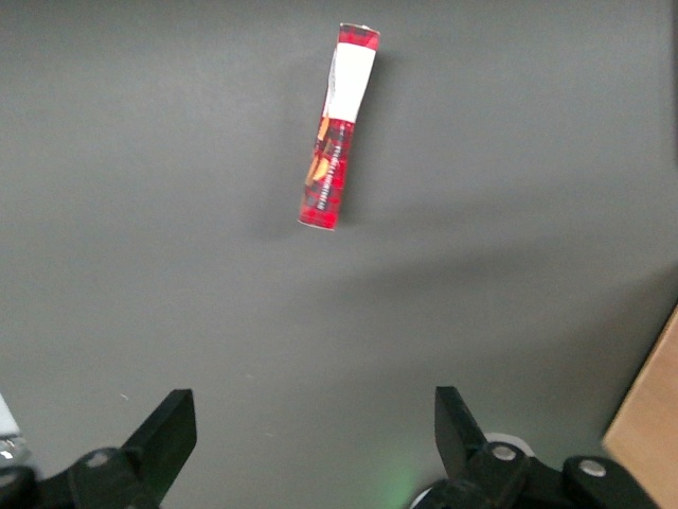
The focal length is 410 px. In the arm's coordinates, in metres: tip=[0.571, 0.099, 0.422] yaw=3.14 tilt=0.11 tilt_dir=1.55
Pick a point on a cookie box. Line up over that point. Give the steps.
Cookie box: at (340, 127)
Going straight down, the gripper lands at: (331, 218)
Error right in the picture: about 0.014 m
Error up in the picture: about 0.111 m
Picture right, in the arm's axes = (cos(yaw), sin(yaw)) = (cos(3.14), sin(3.14)) = (-1.000, 0.002)
Picture up, in the arm's axes = (-sin(yaw), cos(yaw)) = (-0.002, -1.000)
Move = error right * picture right + error up * picture up = 0.014 * (-1.000, 0.002) + 0.111 * (-0.002, -1.000) = (-0.014, -0.111) m
Goal = tip + move = (0.571, 0.099) + (-0.014, -0.111) = (0.557, -0.012) m
Length of the move = sqrt((-0.014)^2 + (-0.111)^2) = 0.112 m
Lined up before the move (within 0.02 m)? 0.112 >= 0.02, so no
